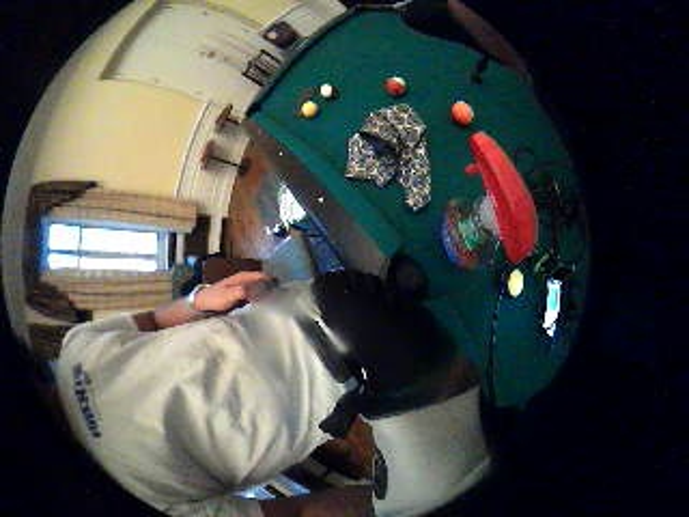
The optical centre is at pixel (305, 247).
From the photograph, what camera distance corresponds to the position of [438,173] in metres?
0.279

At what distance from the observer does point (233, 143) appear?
2126 mm

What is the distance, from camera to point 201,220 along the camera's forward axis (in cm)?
213.4

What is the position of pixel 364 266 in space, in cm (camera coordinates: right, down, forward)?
(13.3, 4.2, 36.2)

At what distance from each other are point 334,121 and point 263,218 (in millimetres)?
1422

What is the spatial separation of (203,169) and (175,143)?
565mm

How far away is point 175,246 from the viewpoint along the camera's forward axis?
72.83 inches

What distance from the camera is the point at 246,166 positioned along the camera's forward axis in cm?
213.5

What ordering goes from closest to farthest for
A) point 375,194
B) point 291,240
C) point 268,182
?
point 375,194 < point 291,240 < point 268,182

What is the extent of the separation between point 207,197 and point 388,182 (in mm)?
2506

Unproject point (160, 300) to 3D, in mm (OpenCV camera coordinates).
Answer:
(-1874, 690, 1646)

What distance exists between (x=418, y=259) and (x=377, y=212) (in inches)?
5.43

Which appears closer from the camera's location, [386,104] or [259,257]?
[386,104]

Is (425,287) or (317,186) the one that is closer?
(425,287)

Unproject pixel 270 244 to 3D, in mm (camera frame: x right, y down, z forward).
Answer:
(-364, -29, 1693)

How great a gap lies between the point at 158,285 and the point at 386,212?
2.479 meters

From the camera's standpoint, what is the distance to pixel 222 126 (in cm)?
180.3

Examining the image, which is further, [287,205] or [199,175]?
[199,175]

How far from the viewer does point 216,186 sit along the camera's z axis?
219.5 centimetres

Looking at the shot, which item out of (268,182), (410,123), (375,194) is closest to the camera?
(410,123)

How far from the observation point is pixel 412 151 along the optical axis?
0.932 feet

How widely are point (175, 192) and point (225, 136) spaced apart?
1078 mm

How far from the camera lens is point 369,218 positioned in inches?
14.12
